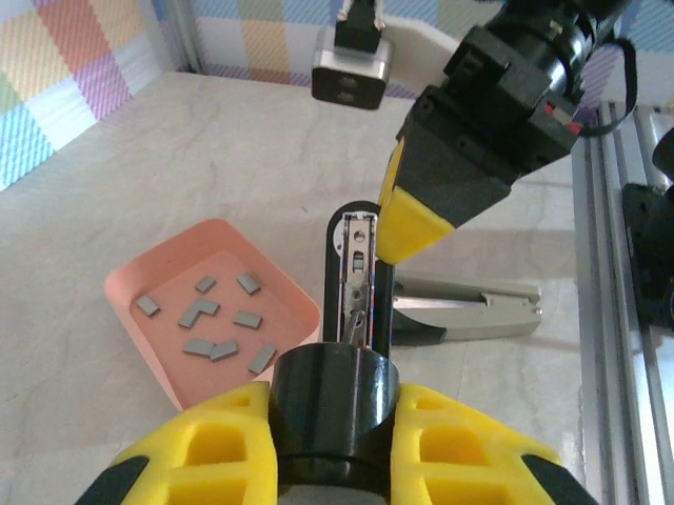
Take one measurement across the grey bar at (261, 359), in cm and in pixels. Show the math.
Real span: about 2.6 cm
Edges: (253, 372), (272, 346)
Span in the image = sqrt((272 - 253)^2 + (372 - 346)^2) = 32 px
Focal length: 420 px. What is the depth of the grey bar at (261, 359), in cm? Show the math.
Depth = focal length * real span / span in the image = 420 * 2.6 / 32 = 34.1 cm
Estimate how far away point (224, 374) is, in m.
0.352
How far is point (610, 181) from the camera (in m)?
0.503
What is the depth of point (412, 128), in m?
0.197
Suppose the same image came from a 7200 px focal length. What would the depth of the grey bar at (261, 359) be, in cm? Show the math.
Depth = focal length * real span / span in the image = 7200 * 2.6 / 32 = 585.0 cm
